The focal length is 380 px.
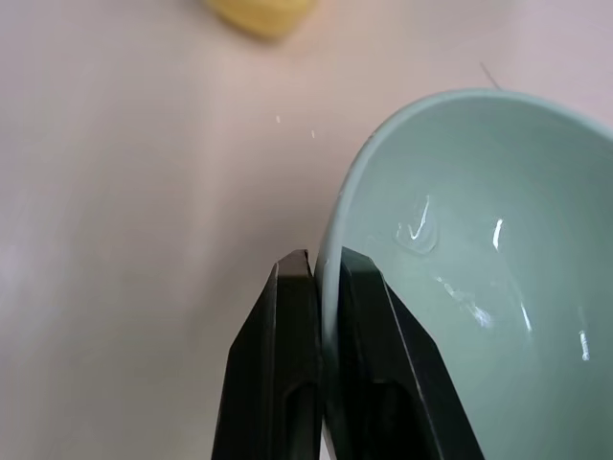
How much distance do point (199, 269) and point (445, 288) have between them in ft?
0.314

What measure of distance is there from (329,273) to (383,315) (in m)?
0.013

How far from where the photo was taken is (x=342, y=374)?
2.64 inches

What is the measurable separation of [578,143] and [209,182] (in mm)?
135

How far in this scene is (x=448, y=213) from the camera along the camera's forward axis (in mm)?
137

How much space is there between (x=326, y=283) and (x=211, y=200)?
0.104 meters

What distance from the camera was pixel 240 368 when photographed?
61mm

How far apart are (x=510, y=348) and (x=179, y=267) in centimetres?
13.3

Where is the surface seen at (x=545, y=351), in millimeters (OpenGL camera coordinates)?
(95, -47, -145)

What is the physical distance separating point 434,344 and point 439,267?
0.079m

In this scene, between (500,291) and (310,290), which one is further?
(500,291)

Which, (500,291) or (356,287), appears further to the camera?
(500,291)

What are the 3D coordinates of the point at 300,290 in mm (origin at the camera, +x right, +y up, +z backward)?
(0, -11, -68)

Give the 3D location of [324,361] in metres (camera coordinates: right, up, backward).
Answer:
(0.004, -0.024, -0.069)

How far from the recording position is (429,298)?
0.453 feet

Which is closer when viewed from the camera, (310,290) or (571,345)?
(310,290)

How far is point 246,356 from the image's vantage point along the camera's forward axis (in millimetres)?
61

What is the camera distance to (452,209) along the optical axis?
0.448 feet

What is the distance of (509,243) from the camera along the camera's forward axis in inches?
5.64

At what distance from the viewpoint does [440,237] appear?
0.137m

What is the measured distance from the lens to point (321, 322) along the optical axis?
7.0 cm
